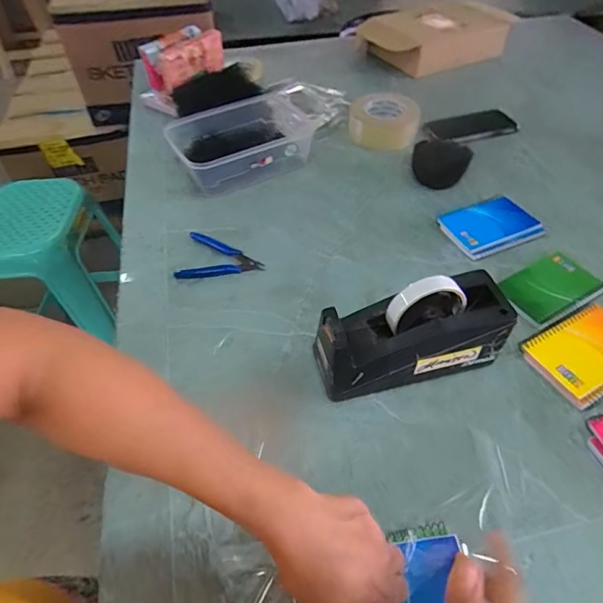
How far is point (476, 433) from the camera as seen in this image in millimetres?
461

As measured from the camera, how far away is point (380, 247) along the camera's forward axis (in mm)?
663

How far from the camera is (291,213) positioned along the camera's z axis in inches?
26.99

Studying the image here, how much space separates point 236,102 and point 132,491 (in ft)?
2.24

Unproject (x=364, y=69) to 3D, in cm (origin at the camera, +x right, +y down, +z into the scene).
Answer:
(16.7, -61.5, 115.9)

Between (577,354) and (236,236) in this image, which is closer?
(577,354)

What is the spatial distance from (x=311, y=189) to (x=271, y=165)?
8.8cm

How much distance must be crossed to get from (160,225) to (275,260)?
0.21 meters

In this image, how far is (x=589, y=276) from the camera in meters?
0.61

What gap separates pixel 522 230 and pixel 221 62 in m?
0.76

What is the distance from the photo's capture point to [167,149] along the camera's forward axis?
816 mm

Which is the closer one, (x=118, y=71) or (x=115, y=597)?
(x=115, y=597)

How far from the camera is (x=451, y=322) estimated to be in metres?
0.45

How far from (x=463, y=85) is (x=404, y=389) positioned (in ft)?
2.72

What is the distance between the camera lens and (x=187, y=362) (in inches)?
20.87

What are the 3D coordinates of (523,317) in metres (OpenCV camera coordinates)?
(0.280, 0.021, 0.552)

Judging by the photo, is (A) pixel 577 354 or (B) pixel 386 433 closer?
(B) pixel 386 433

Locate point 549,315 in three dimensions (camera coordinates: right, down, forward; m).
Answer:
(0.318, 0.018, 0.562)

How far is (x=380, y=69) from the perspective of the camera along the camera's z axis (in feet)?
3.79

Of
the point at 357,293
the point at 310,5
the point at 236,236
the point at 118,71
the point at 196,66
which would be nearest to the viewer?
the point at 357,293

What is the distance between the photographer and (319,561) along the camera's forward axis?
0.901ft

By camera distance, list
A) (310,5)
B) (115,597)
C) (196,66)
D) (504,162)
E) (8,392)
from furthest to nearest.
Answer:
(310,5)
(196,66)
(504,162)
(115,597)
(8,392)

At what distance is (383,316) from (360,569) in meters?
0.25
